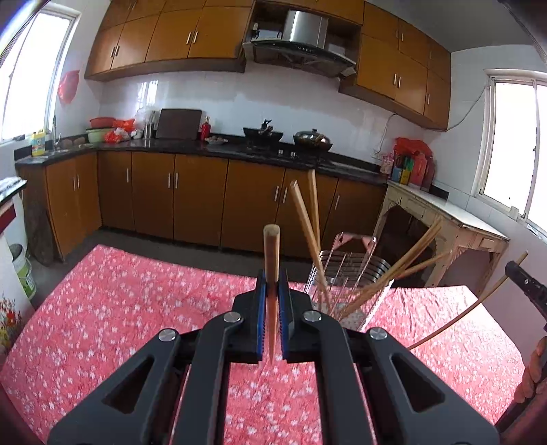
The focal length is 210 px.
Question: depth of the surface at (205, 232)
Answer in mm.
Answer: Close to 1546 mm.

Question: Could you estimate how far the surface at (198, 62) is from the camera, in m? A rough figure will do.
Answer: Roughly 1.28 m.

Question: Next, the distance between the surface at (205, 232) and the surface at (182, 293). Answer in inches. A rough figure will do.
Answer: The distance is about 48 in.

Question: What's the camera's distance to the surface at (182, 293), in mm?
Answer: 368 mm.

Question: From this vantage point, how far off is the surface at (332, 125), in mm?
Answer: Looks like 1787 mm.

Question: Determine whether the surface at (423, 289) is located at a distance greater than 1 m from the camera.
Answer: No.

